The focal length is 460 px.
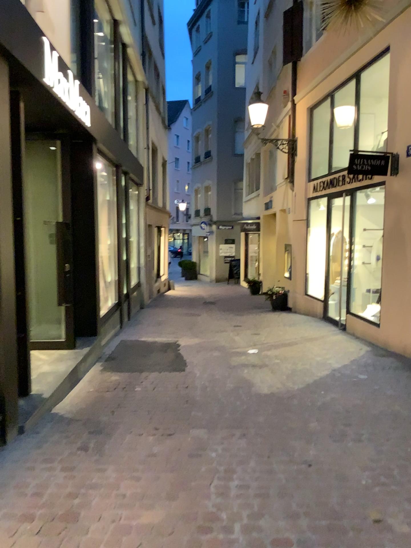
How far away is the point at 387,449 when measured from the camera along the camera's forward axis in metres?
3.17

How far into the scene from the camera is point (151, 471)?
285 centimetres

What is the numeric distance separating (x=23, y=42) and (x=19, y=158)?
813 mm

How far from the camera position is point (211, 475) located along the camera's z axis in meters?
2.80

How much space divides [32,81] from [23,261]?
143 cm

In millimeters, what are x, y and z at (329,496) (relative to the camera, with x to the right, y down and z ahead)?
(708, 1296, 2588)

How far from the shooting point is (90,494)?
2.55 metres

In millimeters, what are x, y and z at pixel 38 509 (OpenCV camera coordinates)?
(-876, 1273, 2408)

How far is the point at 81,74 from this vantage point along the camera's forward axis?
15.8 ft

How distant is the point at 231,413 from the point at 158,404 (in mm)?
690

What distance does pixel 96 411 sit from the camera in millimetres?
3982

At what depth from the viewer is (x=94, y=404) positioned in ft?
13.6

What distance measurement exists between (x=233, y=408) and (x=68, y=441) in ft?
4.89

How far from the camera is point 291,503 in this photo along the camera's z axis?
8.22ft

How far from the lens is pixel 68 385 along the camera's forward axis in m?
4.55

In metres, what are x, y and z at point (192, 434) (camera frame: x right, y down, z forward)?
(-0.09, 1.27, 3.47)
